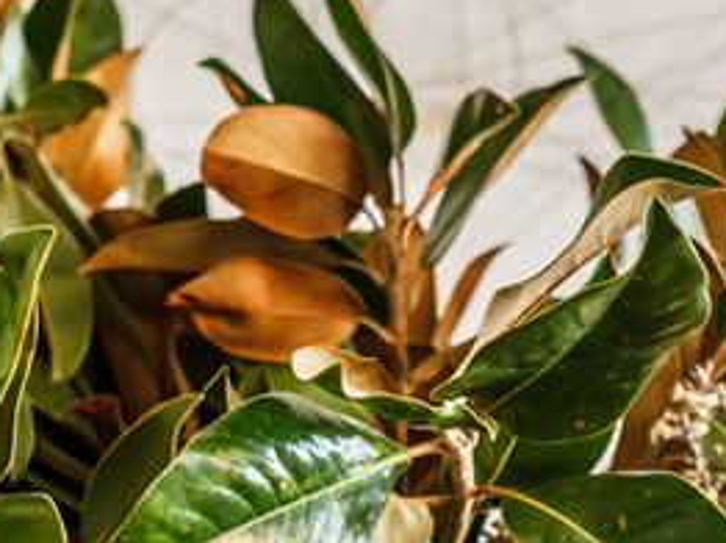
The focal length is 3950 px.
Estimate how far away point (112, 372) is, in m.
2.195
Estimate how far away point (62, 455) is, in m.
2.116
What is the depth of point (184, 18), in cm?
264.9
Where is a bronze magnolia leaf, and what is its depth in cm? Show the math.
Pixel: (267, 308)
Edges: (170, 300), (358, 314)
Size in the image = √((358 − 170)² + (314 − 300)²) = 189 px
True size ≈ 9.9 cm
Depth = focal length × true size / size in the image = 3950 × 9.9 / 189 = 206.9 cm
